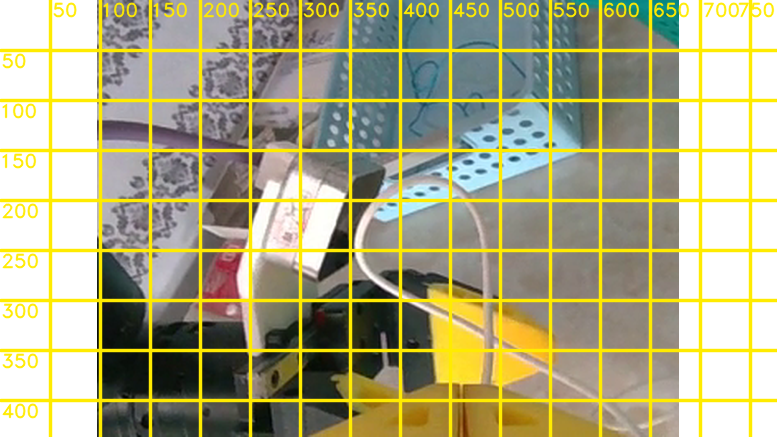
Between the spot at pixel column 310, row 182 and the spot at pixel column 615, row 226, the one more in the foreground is the spot at pixel column 310, row 182.
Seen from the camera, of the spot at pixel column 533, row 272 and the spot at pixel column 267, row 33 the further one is the spot at pixel column 267, row 33.
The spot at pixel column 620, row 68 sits 18 inches from the camera.
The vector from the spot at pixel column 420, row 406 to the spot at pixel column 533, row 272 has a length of 14 inches.
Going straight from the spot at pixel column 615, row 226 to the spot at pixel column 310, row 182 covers 10 inches.
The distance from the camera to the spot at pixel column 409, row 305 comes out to 12 inches.
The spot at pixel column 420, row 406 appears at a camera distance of 3 inches.
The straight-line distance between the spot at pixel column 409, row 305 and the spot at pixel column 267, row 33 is 23 inches.
